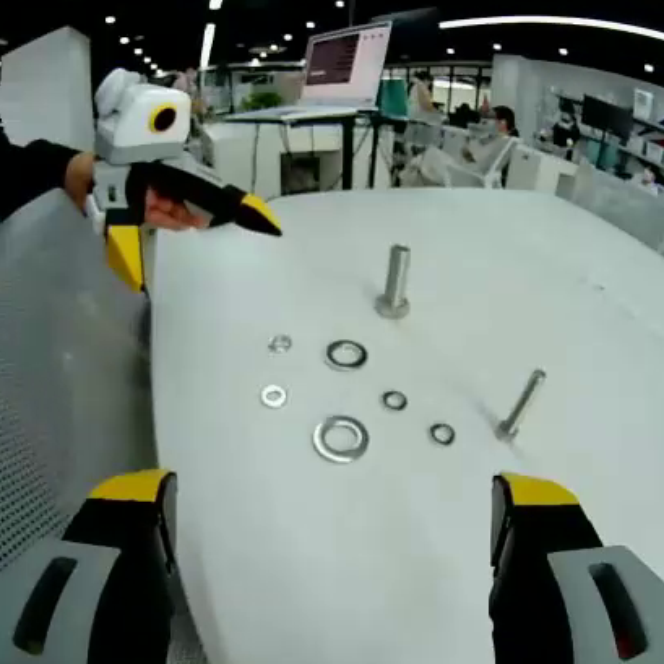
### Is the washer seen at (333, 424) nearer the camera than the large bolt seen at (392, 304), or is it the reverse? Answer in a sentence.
The washer is in front.

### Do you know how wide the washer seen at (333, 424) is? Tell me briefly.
The washer seen at (333, 424): about 0.035m.

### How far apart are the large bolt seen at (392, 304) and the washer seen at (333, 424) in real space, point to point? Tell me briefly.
About 0.138m.

